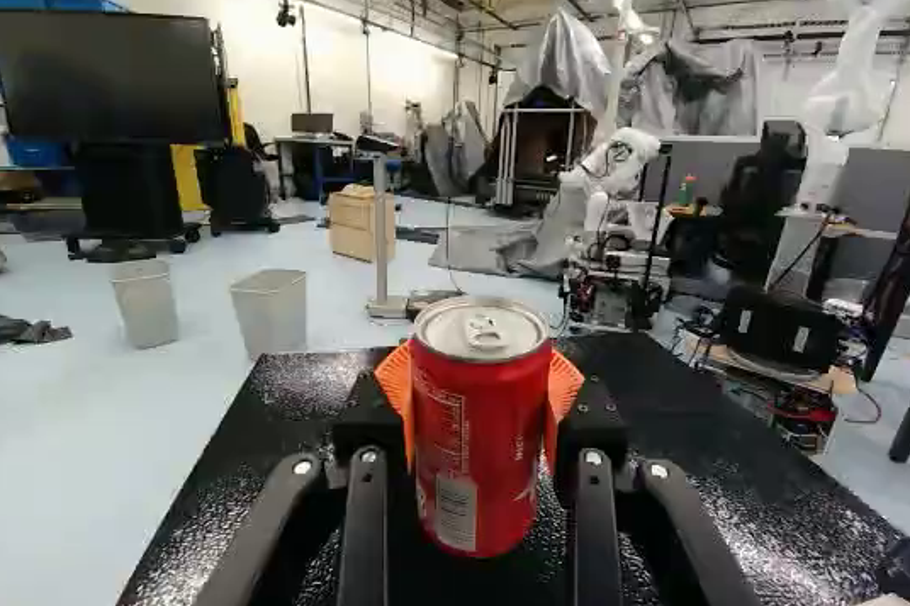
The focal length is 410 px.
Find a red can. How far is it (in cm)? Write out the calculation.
Position in the image: (489, 505)
Edge pixels: (480, 297), (480, 555)
Size in the image = 555 - 297 = 258 px
Real size ≈ 12.2 cm
Depth = focal length * real size / size in the image = 410 * 12.2 / 258 = 19.4 cm
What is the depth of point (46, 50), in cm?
271.5
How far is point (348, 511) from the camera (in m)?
0.11
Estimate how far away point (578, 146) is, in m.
4.83
